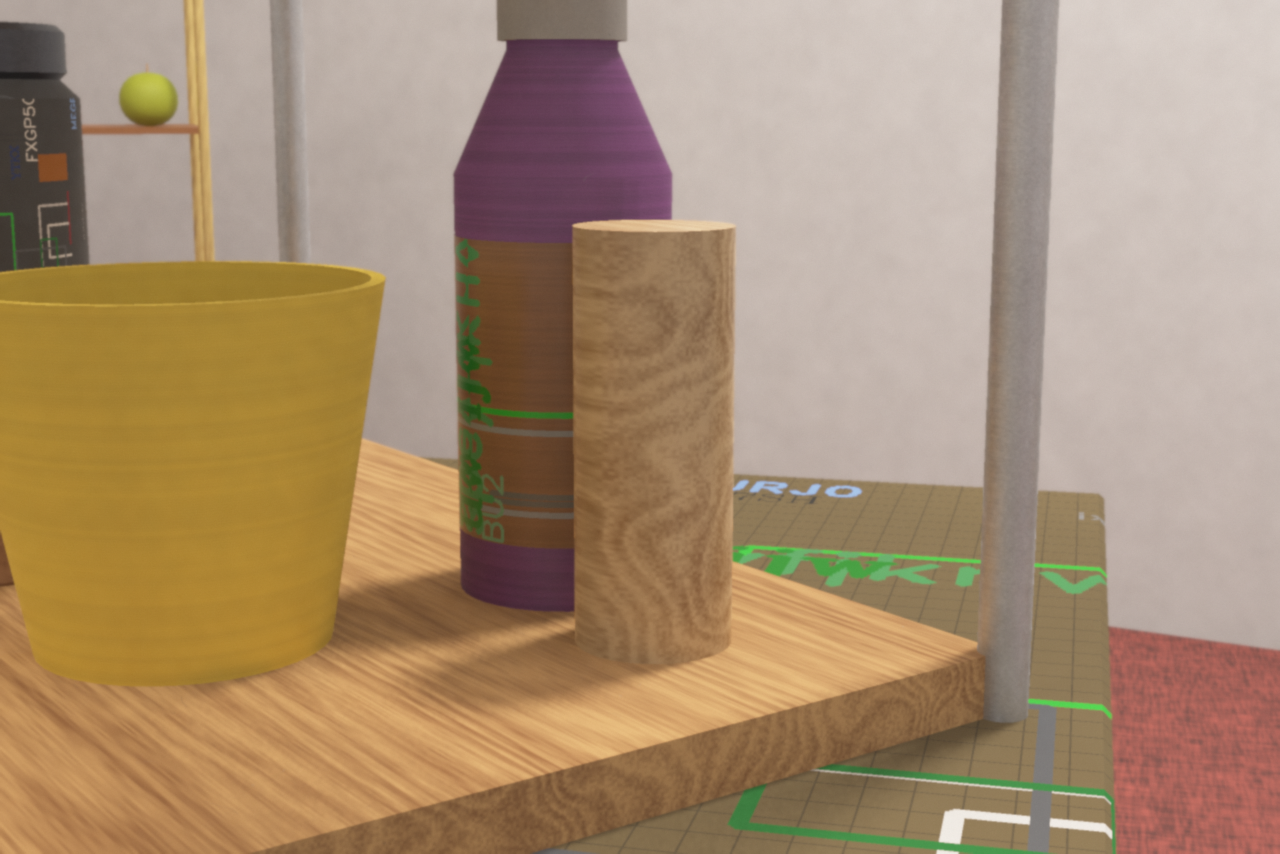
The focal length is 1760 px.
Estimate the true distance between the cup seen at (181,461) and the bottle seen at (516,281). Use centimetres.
approx. 9.0 cm
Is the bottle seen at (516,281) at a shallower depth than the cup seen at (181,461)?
no
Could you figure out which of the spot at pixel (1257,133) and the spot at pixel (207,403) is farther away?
the spot at pixel (1257,133)
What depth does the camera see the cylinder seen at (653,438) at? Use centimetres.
approx. 35.8 cm
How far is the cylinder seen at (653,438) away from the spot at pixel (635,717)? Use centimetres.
approx. 5.8 cm
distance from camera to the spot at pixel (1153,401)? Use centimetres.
approx. 250.7 cm
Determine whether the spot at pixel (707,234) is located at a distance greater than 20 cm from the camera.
yes
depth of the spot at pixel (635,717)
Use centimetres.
approx. 33.6 cm
